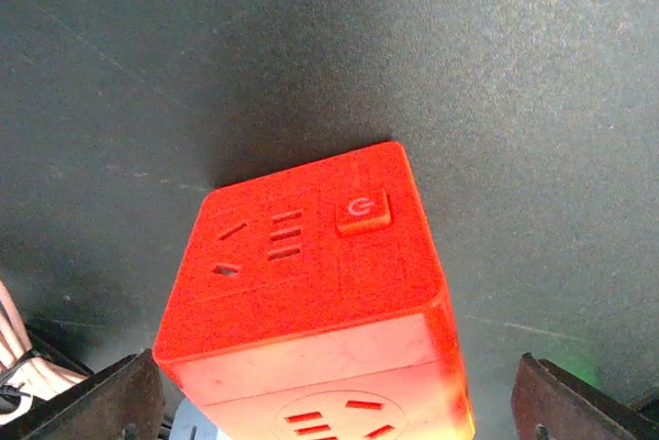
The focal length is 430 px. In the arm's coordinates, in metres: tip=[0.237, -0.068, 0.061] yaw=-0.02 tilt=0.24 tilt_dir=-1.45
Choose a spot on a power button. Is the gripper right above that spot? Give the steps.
Power button: pixel (362, 211)
Where the gripper would land: (338, 380)
Error right in the picture ~ 0.005 m
Error up in the picture ~ 0.030 m
Picture right, in the arm's axes = (cos(yaw), sin(yaw)) = (cos(-0.02), sin(-0.02)) = (1.000, -0.020)
Picture up, in the arm's axes = (-sin(yaw), cos(yaw)) = (0.020, 1.000)
Move = error right * picture right + error up * picture up = 0.005 * (1.000, -0.020) + 0.030 * (0.020, 1.000) = (0.006, 0.030) m
Target = tip + move = (0.237, -0.068) + (0.006, 0.030) = (0.243, -0.038) m
Length of the move = sqrt(0.006**2 + 0.030**2) = 0.031 m
Lined up (within 0.02 m)? 0.031 >= 0.02, so no
